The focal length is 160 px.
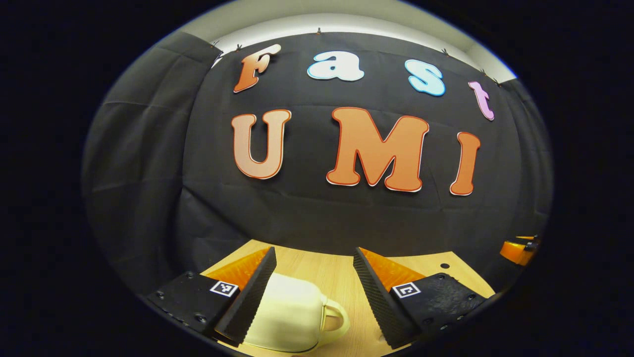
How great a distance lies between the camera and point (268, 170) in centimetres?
60.5

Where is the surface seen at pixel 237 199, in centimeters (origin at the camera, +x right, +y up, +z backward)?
(-35.1, -9.3, -64.6)

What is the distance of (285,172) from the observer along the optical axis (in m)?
0.611

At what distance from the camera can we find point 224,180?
64.6 centimetres

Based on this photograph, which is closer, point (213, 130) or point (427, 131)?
point (427, 131)

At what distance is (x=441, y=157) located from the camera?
1.484 ft

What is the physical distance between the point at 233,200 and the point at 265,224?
7.63 inches

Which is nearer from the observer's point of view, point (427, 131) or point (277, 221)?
point (427, 131)

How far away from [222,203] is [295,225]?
1.218ft

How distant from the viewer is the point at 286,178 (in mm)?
617

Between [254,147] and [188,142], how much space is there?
0.474 metres

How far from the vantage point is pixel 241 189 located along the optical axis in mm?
641

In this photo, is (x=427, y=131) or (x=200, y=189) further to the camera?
(x=200, y=189)

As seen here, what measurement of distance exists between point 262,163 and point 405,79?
698mm

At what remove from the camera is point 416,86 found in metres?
0.408

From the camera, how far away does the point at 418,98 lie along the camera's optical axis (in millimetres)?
424

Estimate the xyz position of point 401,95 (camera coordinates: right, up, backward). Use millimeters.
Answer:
(318, 363, -447)

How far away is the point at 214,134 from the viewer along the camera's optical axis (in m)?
0.628

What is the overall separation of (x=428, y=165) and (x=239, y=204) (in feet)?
2.632

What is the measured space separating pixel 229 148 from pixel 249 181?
0.199 meters

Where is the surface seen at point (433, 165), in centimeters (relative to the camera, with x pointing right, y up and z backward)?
(44.0, 6.6, -47.7)
